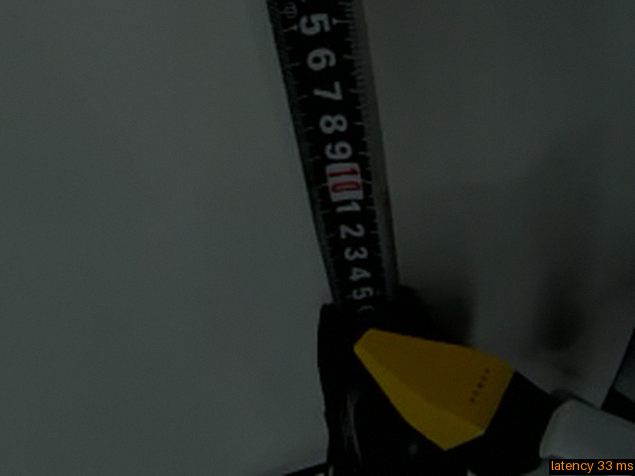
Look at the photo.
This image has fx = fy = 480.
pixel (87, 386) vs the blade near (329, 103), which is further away pixel (87, 386)
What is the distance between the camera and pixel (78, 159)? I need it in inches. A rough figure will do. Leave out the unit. 6
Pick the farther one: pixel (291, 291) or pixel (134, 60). pixel (291, 291)
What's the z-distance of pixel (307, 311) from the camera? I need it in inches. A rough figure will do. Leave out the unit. 8
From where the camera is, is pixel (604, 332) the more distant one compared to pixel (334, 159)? Yes
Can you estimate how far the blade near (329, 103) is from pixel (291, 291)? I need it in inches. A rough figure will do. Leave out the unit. 3
